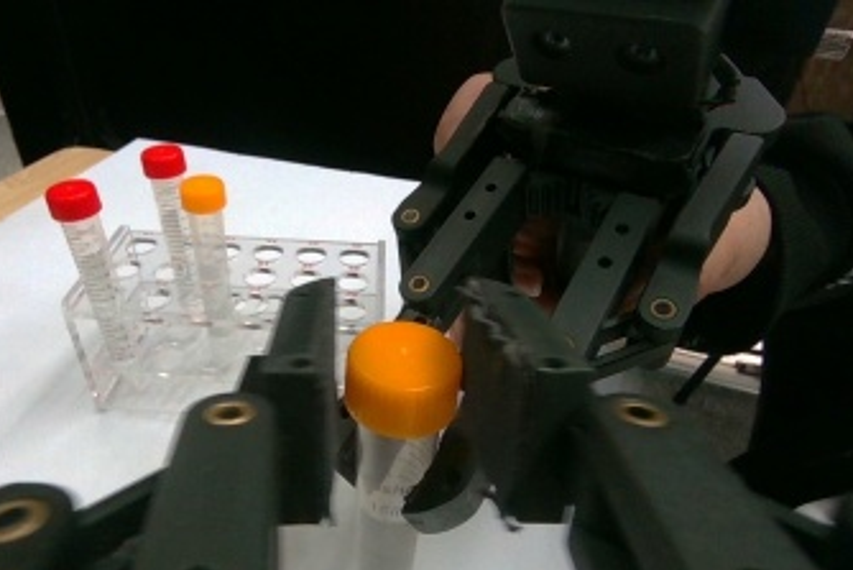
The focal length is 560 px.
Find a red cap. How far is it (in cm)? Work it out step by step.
Location: (72, 198)
Opposite edges: (49, 208), (95, 193)
Size in pixels = √((95 − 49)² + (208 − 193)²) = 48 px
Actual size ≈ 2.0 cm
Distance from the camera = focal length × actual size / size in pixels = 560 × 2.0 / 48 = 23.3 cm
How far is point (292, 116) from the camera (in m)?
1.186
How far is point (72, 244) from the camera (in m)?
0.246
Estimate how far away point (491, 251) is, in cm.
15.6
